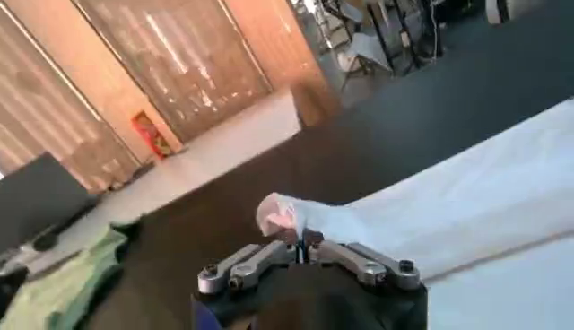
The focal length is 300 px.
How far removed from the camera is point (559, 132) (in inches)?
11.32

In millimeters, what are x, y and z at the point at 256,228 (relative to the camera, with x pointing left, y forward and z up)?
(44, 428, -86)

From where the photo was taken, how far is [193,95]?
1357 mm

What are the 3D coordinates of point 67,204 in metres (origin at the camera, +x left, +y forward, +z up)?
(0.840, 1.122, -0.139)

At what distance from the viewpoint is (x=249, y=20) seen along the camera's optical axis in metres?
1.14

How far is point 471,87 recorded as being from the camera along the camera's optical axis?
437 mm

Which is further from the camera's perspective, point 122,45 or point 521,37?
point 122,45

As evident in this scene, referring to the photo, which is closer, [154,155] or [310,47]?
[310,47]

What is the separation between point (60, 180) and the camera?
1099mm

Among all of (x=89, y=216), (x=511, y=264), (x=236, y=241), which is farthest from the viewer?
(x=89, y=216)

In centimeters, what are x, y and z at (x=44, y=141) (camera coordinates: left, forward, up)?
(114.9, 138.7, 12.9)

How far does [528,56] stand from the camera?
424 millimetres

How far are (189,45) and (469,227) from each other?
1.31 m

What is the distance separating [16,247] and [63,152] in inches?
20.08

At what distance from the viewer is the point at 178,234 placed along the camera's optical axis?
0.55 meters

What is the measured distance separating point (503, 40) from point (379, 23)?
309.4cm

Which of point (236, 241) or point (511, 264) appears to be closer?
point (511, 264)

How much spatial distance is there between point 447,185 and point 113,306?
1.689ft

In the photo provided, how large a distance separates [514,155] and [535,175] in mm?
36

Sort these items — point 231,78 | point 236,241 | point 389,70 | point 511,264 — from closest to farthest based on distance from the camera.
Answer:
point 511,264 < point 236,241 < point 231,78 < point 389,70

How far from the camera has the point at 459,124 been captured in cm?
38.1

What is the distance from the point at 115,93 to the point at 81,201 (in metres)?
0.50

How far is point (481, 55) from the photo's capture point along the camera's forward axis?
50.0 cm
